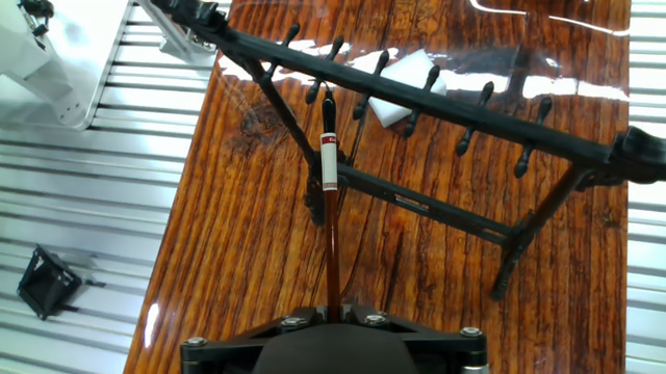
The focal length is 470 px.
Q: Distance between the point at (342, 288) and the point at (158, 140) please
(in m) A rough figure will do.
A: 0.37m
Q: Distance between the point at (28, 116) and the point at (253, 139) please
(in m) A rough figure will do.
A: 0.40m
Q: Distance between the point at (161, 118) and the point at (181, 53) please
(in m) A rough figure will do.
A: 0.12m
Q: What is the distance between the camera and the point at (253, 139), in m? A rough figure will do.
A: 0.71m
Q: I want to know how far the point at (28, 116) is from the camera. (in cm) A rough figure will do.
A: 79cm
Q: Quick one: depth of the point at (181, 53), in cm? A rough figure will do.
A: 77cm
